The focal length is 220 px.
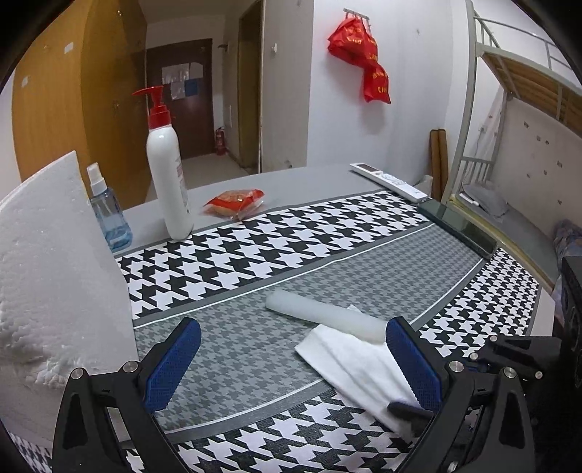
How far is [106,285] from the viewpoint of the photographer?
0.436 ft

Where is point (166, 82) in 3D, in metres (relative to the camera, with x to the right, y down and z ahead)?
(-1.896, -2.566, 2.214)

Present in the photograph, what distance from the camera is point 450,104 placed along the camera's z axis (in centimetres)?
145.5

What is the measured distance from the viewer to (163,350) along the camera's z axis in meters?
0.076

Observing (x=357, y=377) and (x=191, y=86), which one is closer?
(x=357, y=377)

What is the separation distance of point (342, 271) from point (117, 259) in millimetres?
293

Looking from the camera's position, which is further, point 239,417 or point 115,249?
point 115,249

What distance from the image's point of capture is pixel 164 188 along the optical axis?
0.726 feet

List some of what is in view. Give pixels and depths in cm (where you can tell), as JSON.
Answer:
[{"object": "remote", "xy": [389, 179], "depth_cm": 41.4}, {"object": "red packet", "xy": [234, 202], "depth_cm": 30.5}, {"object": "cloth", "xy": [357, 360], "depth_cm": 14.8}, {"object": "white styrofoam block", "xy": [54, 273]}, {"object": "blue spray bottle", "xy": [108, 218], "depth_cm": 22.8}, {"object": "white pump bottle", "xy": [167, 174], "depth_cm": 21.5}]

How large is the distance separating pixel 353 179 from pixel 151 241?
400 mm

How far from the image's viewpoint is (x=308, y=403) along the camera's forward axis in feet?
0.435

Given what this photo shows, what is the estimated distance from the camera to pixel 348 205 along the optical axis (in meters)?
0.353

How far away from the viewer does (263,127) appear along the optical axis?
5.752 feet

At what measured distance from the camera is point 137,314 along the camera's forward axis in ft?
0.587

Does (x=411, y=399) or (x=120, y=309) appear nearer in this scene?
(x=411, y=399)

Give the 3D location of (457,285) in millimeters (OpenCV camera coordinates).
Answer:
(203, 39, 219)

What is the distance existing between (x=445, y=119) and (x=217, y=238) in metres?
2.512

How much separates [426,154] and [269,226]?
7.230 ft
